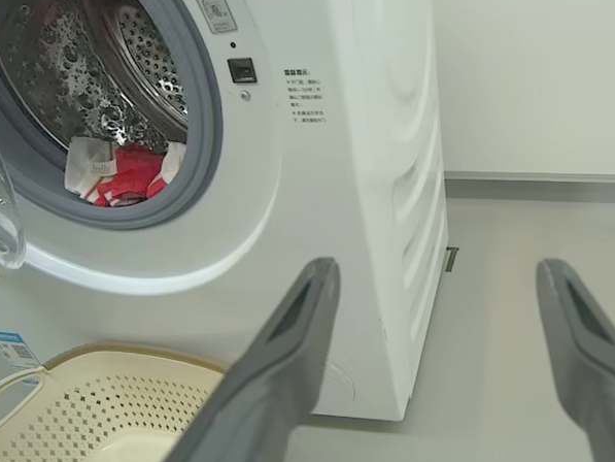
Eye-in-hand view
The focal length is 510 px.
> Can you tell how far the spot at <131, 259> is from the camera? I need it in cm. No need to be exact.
It's about 60 centimeters away.
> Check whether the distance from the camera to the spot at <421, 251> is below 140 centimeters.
Yep.
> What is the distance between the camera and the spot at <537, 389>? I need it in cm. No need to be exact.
Approximately 61 centimeters.
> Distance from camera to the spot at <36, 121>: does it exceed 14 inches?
Yep.
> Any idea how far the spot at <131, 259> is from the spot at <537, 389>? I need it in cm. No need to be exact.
~51 centimeters
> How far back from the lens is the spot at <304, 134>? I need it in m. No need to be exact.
Somewhere near 0.42 meters.
